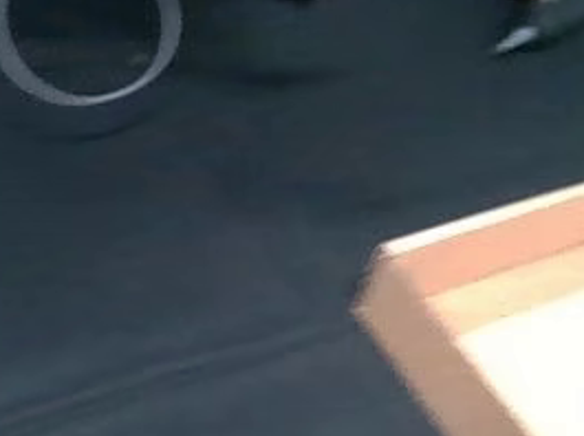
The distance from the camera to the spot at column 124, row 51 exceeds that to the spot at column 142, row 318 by 0.111 meters.
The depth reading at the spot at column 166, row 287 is 0.346 meters.
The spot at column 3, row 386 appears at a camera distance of 0.298 meters.
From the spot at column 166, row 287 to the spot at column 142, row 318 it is 0.019 meters.
